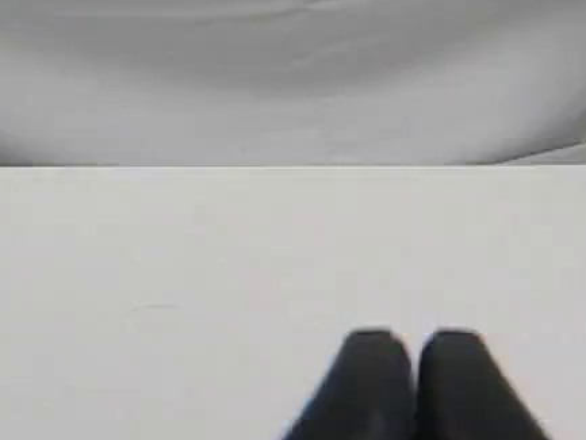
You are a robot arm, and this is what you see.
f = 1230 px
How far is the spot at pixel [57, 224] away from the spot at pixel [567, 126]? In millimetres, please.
895 mm

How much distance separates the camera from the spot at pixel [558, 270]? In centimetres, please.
60 cm

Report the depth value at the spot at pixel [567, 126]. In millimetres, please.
1428 mm

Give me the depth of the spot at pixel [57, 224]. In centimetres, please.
66 cm

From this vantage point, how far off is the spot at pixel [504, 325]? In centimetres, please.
56 cm

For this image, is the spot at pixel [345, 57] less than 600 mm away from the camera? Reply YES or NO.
NO

